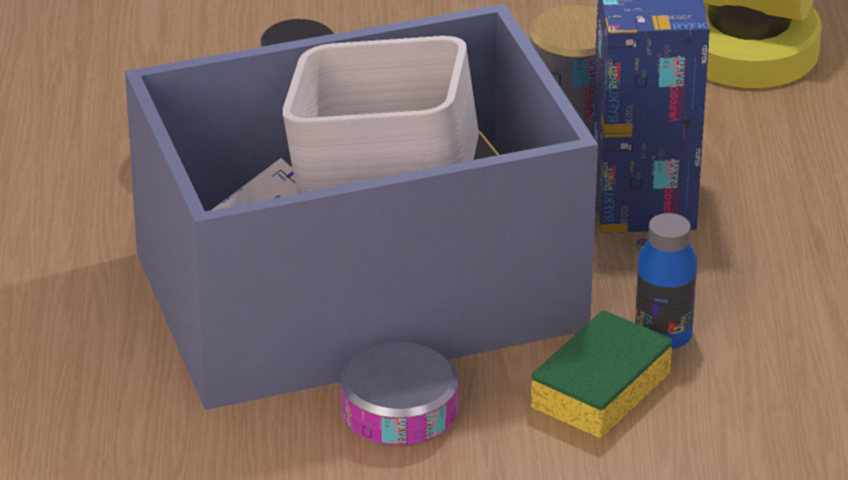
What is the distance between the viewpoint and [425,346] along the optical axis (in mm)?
2315

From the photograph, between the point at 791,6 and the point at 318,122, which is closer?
the point at 318,122

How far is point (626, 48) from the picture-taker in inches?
93.86

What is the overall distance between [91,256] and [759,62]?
584mm

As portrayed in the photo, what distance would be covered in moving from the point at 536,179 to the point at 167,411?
1.041 feet

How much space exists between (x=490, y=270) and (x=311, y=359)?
0.479 ft

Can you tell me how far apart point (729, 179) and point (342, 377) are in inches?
16.66

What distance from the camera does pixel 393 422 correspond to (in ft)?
7.414

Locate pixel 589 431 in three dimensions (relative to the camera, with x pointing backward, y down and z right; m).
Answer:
(-2.286, 0.138, 0.119)

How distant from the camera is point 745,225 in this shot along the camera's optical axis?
98.22 inches

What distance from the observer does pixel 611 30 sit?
2.375 meters

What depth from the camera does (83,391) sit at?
7.638 feet

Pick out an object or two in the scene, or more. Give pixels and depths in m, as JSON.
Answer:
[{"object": "box", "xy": [649, 110], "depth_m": 2.419}, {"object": "bin", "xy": [374, 91], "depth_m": 2.397}]

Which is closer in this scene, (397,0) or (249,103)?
(249,103)

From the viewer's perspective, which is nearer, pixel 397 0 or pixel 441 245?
pixel 441 245

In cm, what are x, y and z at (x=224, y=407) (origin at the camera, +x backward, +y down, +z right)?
(-231.4, 12.2, -14.5)

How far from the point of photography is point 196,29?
8.931ft

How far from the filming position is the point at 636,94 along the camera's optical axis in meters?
2.409
